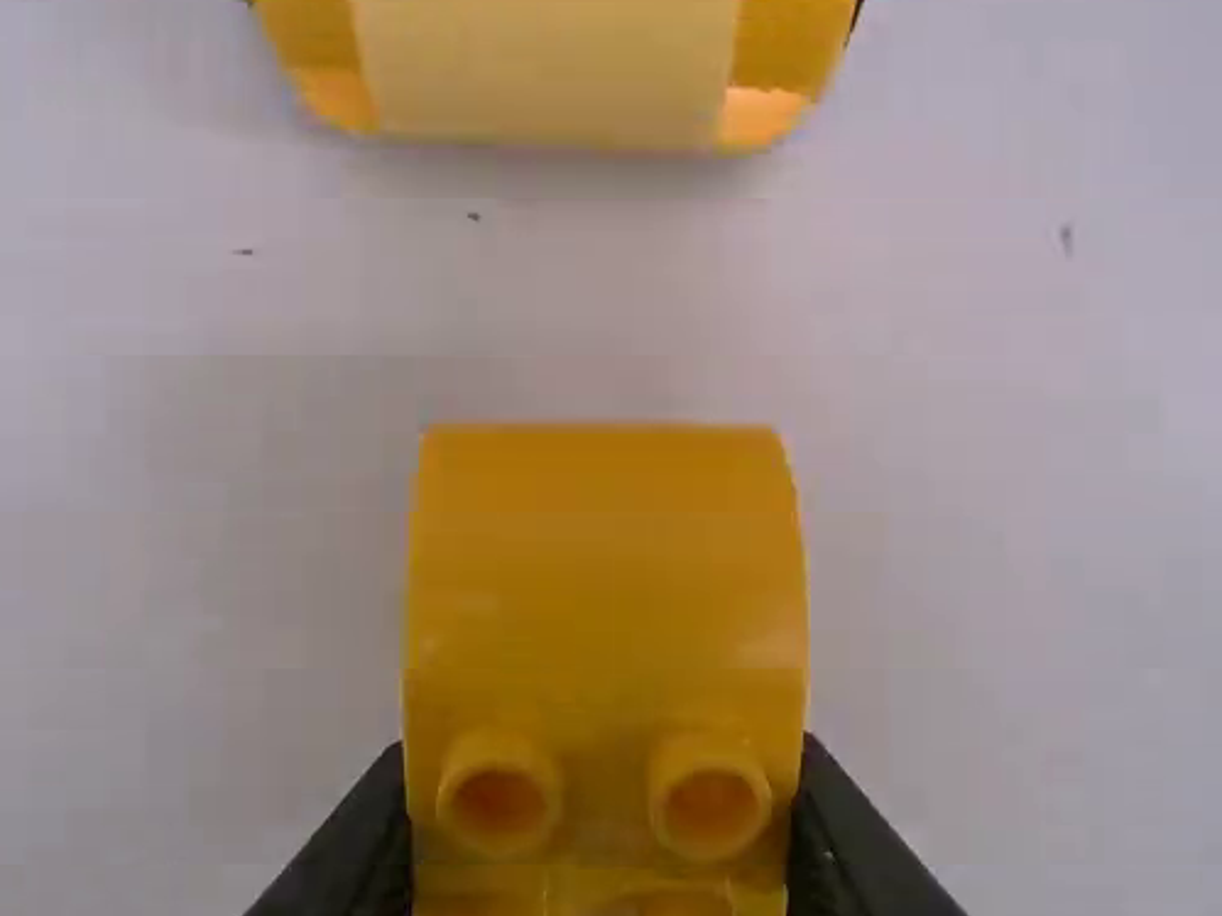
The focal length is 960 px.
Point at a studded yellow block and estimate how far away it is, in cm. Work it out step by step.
Position in the image: (606, 679)
Opposite edges: (405, 723), (802, 723)
Size in pixels = 802 - 405 = 397 px
True size ~ 3.3 cm
Distance from the camera = focal length * true size / size in pixels = 960 * 3.3 / 397 = 8.0 cm
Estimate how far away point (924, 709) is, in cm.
12.8
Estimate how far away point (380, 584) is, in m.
0.125
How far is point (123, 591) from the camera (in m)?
0.125
